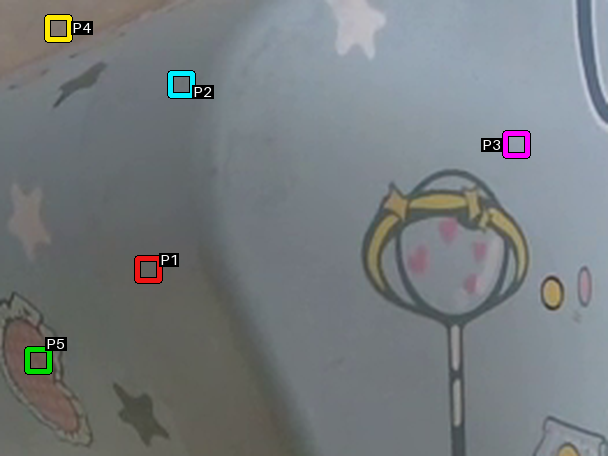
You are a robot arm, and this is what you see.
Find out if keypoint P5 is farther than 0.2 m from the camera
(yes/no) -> no
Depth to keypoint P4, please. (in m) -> 0.135
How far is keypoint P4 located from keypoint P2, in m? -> 0.083
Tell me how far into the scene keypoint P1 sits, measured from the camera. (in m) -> 0.062
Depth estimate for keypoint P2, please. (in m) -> 0.060
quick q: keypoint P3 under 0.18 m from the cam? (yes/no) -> yes
